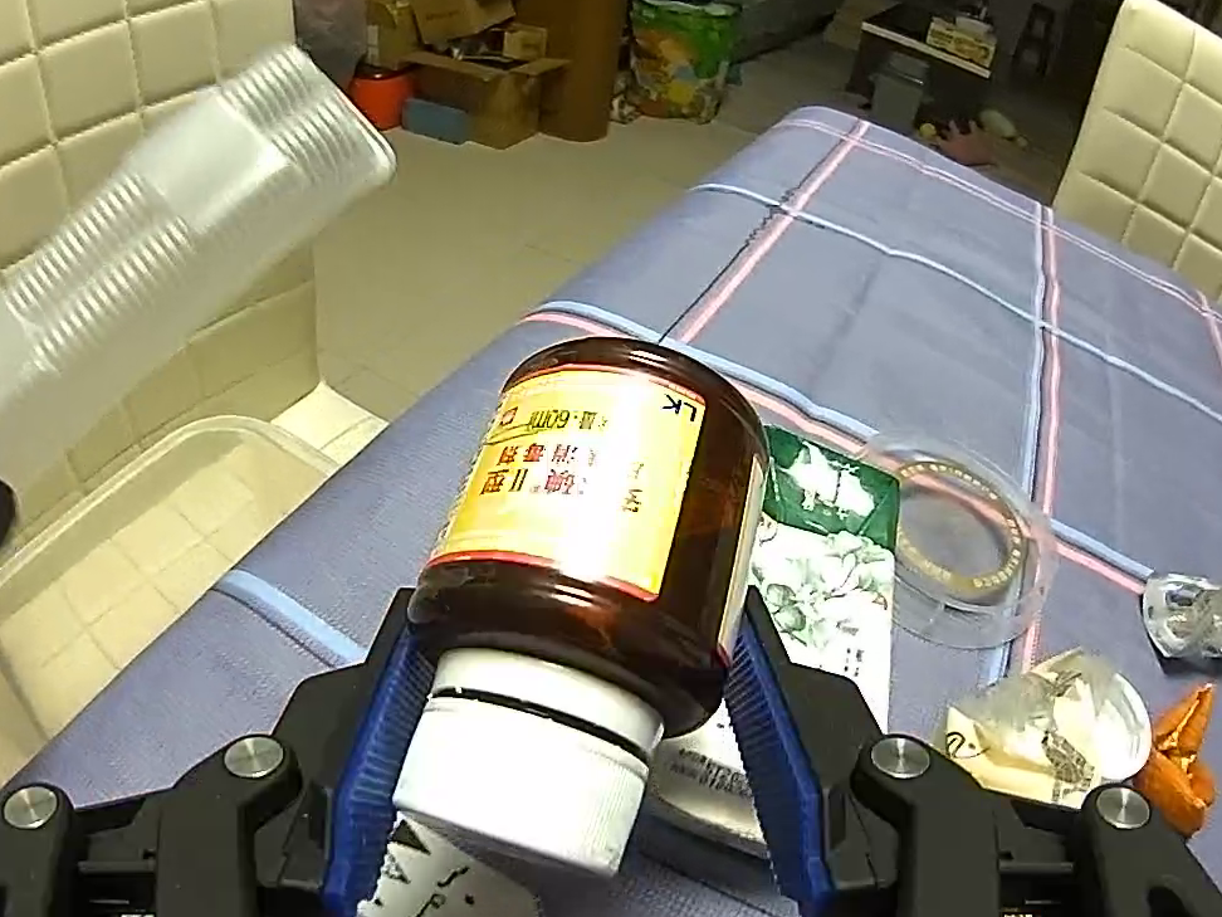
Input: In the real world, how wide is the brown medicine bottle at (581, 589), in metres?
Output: 0.04 metres.
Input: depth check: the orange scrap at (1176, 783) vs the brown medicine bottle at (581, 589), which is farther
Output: The orange scrap.
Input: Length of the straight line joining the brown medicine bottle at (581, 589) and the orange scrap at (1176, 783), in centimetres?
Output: 21 centimetres.
